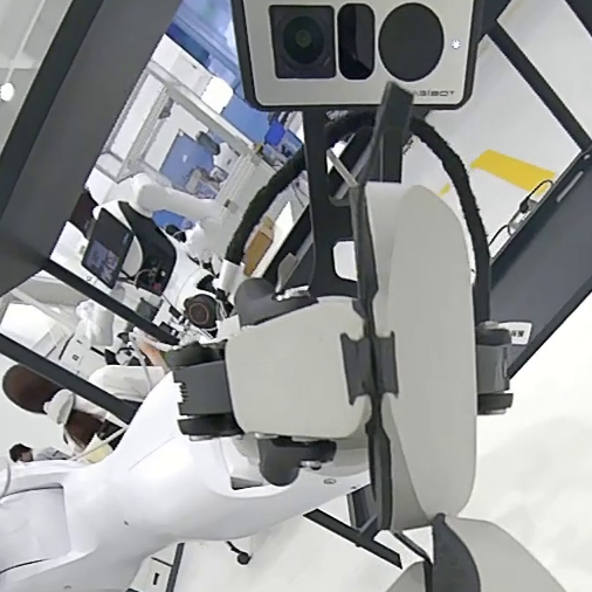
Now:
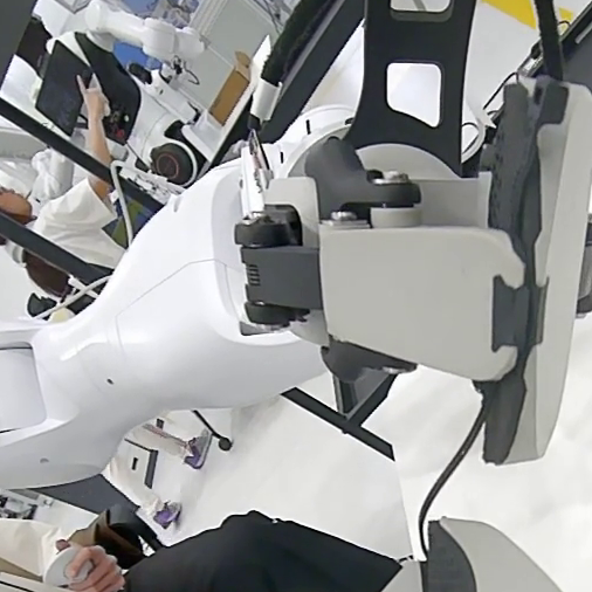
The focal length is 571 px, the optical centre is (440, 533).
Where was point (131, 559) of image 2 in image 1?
out of view
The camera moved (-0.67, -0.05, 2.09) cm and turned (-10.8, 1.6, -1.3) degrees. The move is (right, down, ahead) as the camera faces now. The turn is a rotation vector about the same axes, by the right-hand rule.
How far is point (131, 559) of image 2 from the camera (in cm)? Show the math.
In image 1: out of view, so can't triangulate
Depth by eye: about 98.9 cm
